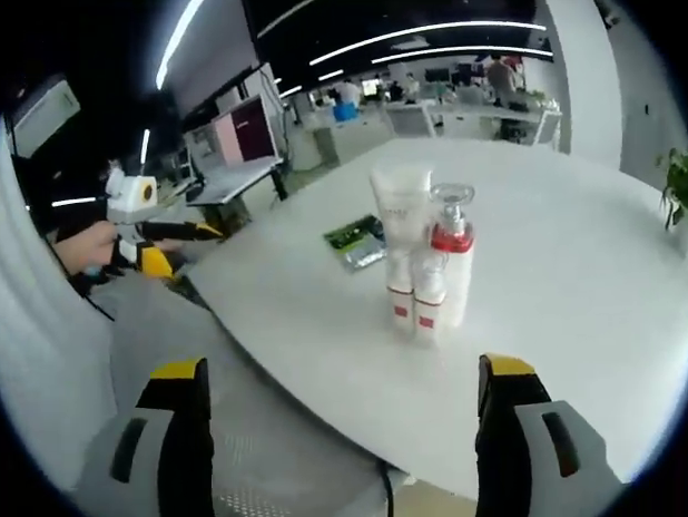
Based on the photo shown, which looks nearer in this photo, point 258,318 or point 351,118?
point 258,318

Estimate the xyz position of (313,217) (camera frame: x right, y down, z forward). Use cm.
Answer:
(-7.9, -10.5, 60.0)

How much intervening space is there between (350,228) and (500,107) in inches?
129.24

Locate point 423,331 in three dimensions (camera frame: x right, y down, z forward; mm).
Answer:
(83, 76, 230)

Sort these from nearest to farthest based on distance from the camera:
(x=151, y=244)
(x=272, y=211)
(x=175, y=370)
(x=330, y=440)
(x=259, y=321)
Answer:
1. (x=175, y=370)
2. (x=330, y=440)
3. (x=151, y=244)
4. (x=259, y=321)
5. (x=272, y=211)

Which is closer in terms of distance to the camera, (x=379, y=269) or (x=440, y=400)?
(x=440, y=400)

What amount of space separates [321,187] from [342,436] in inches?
28.45

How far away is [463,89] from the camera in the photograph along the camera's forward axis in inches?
113.63

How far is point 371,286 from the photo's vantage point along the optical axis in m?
0.353

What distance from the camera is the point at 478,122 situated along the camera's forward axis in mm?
1738

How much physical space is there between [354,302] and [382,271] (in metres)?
0.072

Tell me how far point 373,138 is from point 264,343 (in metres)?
2.730

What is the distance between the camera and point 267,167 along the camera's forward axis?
0.675 metres

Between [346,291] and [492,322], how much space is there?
21.5cm

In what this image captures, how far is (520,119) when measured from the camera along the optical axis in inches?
58.97

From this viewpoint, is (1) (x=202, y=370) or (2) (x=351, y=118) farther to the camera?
(2) (x=351, y=118)

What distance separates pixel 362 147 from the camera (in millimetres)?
2720

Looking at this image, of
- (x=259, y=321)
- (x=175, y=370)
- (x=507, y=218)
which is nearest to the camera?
(x=175, y=370)

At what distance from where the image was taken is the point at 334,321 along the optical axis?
1.044 feet

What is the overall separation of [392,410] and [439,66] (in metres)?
5.471

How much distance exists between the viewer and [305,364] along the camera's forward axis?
27.2 centimetres

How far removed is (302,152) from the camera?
360.5 cm

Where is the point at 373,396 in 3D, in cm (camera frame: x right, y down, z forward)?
(3.2, 14.6, 22.0)
